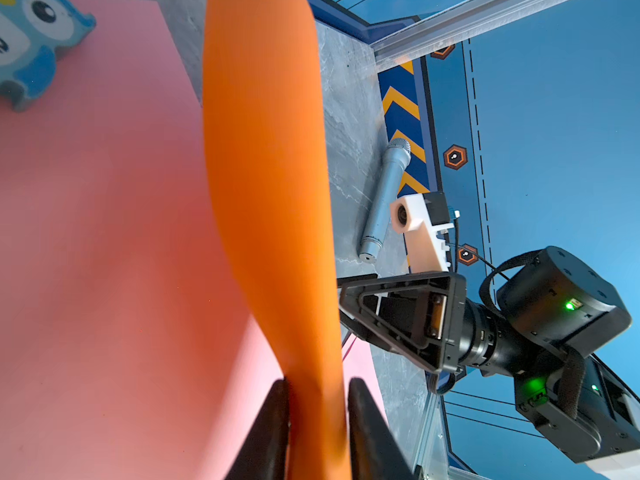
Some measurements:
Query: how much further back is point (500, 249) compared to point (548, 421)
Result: 34.6 cm
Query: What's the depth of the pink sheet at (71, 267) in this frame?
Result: 14.5 cm
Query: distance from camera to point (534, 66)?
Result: 47.8 cm
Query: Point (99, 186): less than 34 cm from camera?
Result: Yes
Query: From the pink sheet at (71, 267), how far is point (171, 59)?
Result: 13.6 cm
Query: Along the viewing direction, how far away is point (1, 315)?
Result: 12.5 cm
